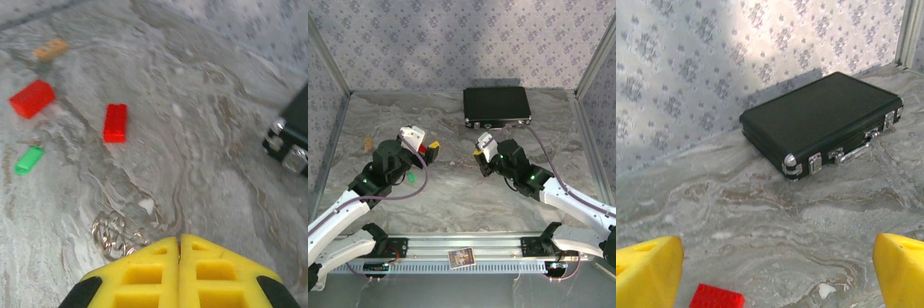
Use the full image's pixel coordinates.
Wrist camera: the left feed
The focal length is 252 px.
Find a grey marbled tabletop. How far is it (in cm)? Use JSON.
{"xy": [226, 167], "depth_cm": 36.2}
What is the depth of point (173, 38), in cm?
56.2
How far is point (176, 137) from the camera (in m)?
0.390
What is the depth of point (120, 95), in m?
0.440
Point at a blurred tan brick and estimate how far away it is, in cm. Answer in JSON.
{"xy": [50, 49], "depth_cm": 48.7}
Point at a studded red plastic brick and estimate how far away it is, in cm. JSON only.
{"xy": [31, 99], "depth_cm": 38.3}
